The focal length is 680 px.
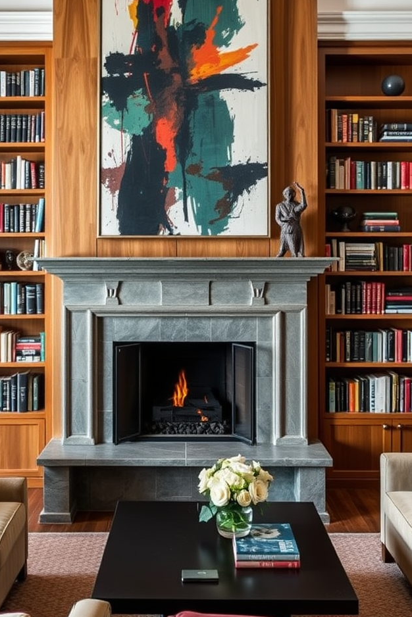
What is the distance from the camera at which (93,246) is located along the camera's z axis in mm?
4036

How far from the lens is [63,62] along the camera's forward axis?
3.93 m

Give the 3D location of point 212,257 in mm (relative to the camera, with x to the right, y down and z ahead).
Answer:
(40, -299, 3948)

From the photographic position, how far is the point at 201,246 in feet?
13.3

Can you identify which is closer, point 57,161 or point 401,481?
point 401,481

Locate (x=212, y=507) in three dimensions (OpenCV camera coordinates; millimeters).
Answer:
(21, 716, 2550)

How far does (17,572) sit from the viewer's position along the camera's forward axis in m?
2.96

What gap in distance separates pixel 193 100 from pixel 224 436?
2.01m

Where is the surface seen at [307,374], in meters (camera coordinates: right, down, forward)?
(0.59, 0.38, 4.08)

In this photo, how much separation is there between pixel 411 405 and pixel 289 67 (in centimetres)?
227

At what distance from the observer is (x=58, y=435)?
4229mm

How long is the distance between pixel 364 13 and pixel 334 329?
2013 millimetres

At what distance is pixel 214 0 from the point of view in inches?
154

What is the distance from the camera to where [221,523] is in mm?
2563

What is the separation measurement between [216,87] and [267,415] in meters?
1.97

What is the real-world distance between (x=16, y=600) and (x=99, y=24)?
121 inches

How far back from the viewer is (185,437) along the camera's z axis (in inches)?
163

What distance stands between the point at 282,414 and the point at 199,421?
53 centimetres

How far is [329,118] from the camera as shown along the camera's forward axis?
4312 millimetres

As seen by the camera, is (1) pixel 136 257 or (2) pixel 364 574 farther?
(1) pixel 136 257

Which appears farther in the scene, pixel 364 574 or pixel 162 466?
pixel 162 466
